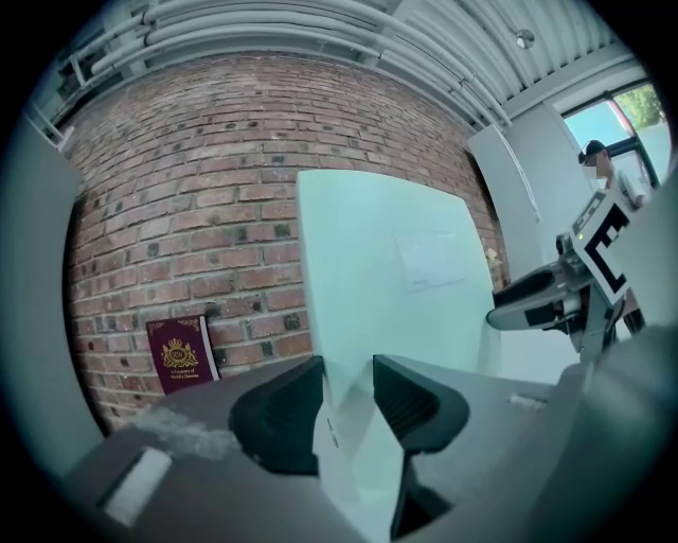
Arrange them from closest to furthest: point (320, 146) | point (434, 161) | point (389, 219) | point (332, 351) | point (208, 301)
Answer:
1. point (332, 351)
2. point (389, 219)
3. point (208, 301)
4. point (320, 146)
5. point (434, 161)

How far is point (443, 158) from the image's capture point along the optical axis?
2.338 ft

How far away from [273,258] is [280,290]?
3.14 inches

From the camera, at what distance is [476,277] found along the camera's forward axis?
0.476 ft

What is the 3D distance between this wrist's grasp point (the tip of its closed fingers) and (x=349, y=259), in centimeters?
6.5

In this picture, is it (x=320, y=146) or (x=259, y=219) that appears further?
(x=320, y=146)

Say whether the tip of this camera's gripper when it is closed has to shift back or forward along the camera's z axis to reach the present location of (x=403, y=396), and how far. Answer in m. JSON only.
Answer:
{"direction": "back", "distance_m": 0.047}

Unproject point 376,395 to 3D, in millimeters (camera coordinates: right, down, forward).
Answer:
(22, 79, 89)

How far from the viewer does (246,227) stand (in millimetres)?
355

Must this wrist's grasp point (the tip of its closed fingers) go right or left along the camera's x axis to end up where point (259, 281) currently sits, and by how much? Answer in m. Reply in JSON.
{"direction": "left", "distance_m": 0.209}

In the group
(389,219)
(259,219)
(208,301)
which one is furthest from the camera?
(259,219)

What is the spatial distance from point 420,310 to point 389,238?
0.06 meters

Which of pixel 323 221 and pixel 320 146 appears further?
pixel 320 146

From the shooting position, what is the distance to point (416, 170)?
60.0cm

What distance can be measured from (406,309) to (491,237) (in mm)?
1175

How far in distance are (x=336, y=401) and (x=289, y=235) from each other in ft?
1.24

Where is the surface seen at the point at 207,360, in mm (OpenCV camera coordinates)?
(-289, 181, 254)

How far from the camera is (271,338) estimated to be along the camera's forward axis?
1.149 ft

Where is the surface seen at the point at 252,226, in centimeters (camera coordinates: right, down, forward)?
(-22.8, -12.1, 36.1)

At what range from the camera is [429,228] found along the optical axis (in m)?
0.14

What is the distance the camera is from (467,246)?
0.15 meters

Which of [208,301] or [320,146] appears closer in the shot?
[208,301]

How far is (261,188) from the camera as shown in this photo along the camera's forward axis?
1.231ft

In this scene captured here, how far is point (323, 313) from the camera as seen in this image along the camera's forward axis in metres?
0.10

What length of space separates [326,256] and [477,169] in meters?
1.58

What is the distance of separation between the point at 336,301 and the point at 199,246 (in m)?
0.41

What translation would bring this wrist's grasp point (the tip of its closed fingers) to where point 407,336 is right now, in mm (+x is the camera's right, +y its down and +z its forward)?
(41, -5, 4)
